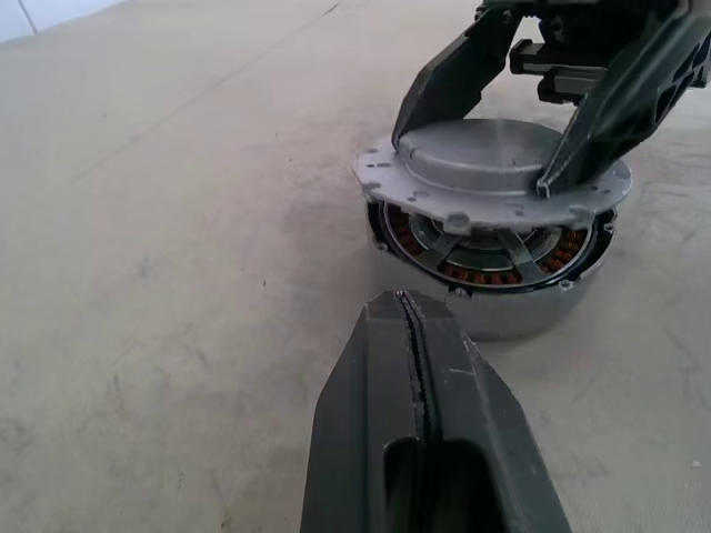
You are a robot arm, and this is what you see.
[INFO] the spoked rotor at pixel (489, 245) z distance from camera (inches): 5.3
[INFO] distance from camera to the motor housing at pixel (500, 279) (inches): 5.1
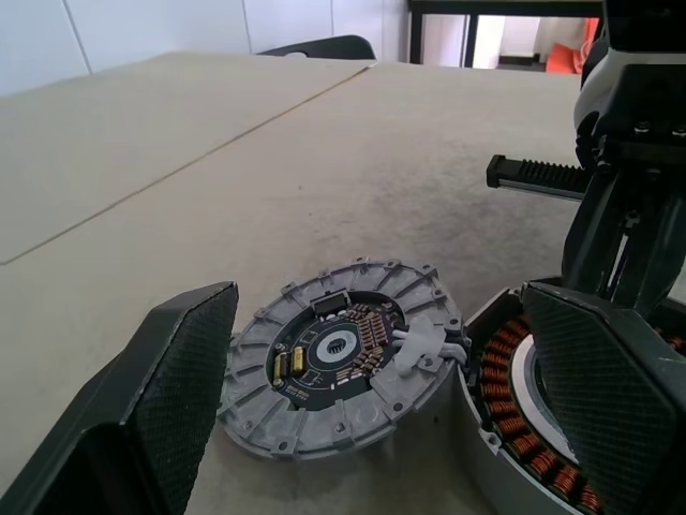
[INFO] the lid at pixel (338, 371) z distance from camera (inches): 5.4
[INFO] distance from camera to pixel (291, 218) (inches): 10.8
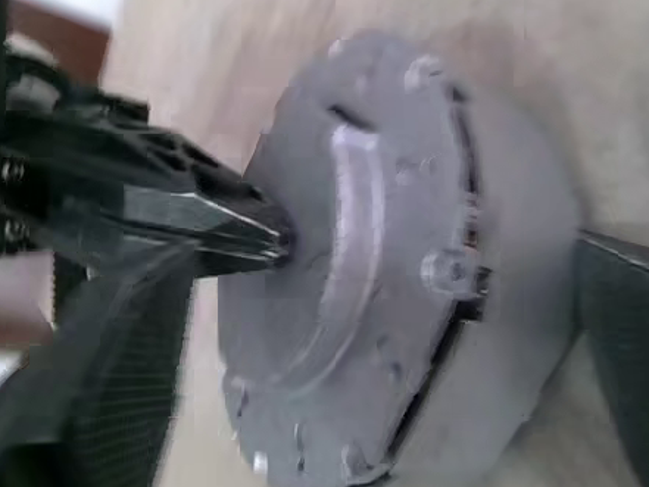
[INFO] the silver-grey motor housing at pixel (512, 277) z distance from camera (inches): 3.6
[INFO] distance from camera to pixel (250, 400) (inches): 5.0
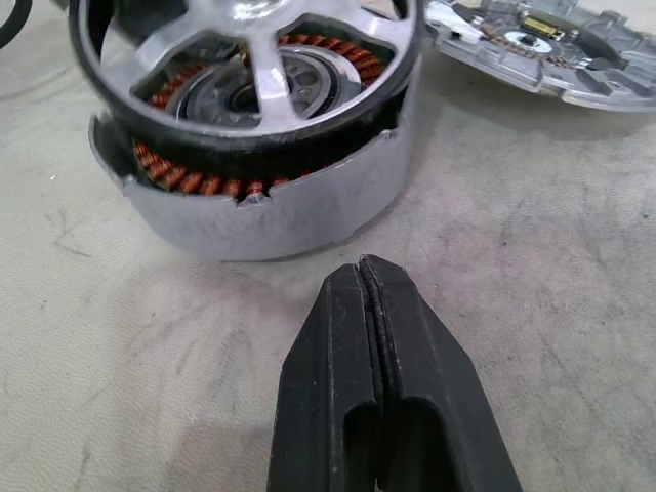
[INFO] pixel (35, 414) z distance from camera (inches): 3.3
[INFO] distance from camera to pixel (68, 234) (inches): 4.5
